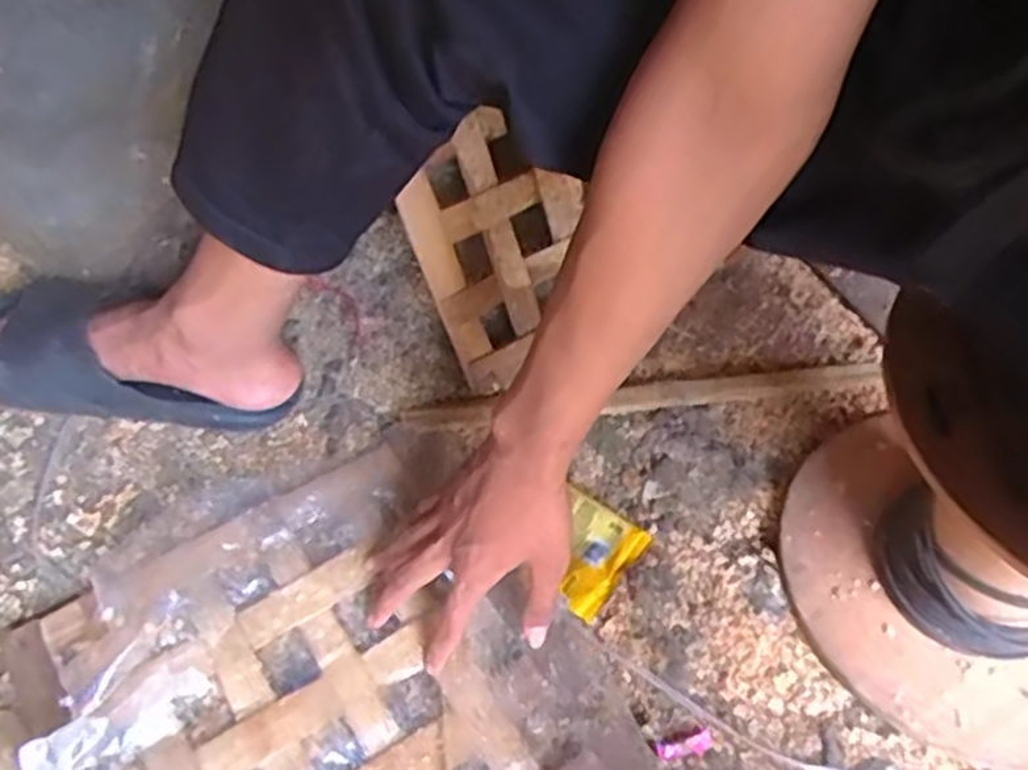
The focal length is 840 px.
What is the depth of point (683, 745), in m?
0.575
